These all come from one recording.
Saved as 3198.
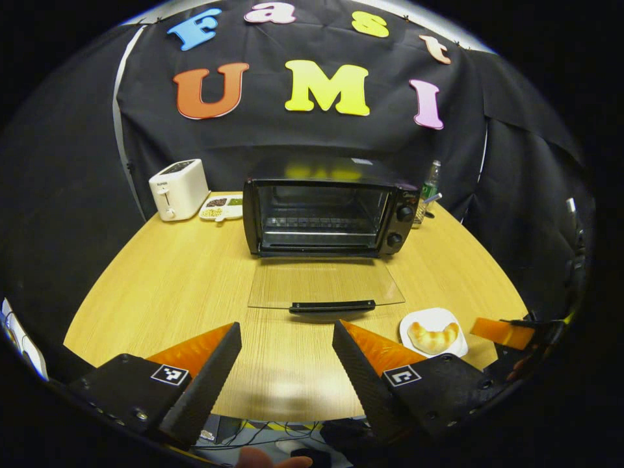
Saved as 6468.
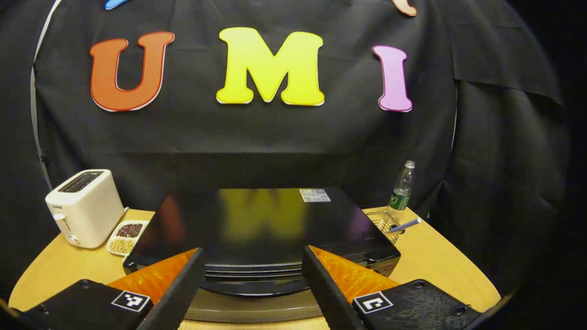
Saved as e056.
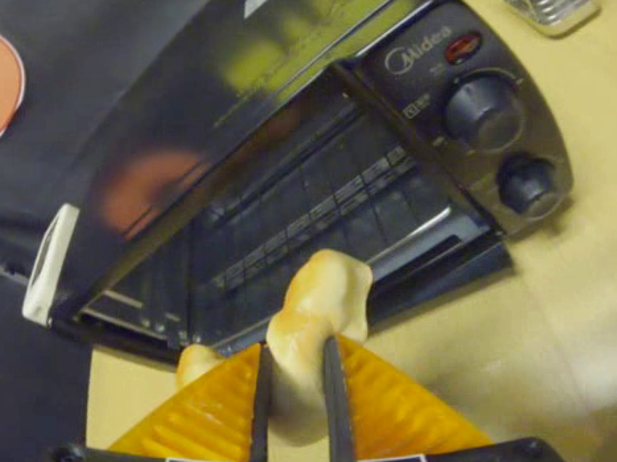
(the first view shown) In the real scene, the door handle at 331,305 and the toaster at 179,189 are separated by 47.8 cm, point to point.
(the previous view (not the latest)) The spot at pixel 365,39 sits 57.7 cm from the camera.
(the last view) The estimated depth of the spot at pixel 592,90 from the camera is 26.0 cm.
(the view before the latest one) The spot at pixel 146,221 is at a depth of 41.6 cm.
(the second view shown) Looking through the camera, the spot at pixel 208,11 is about 43.3 cm away.
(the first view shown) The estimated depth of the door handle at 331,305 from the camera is 27.9 cm.
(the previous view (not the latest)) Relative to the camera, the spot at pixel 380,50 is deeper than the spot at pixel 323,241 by 37.1 cm.
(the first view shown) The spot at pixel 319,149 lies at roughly 69.9 cm from the camera.
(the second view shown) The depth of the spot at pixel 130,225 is 37.9 cm.
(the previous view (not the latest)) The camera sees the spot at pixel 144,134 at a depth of 48.5 cm.
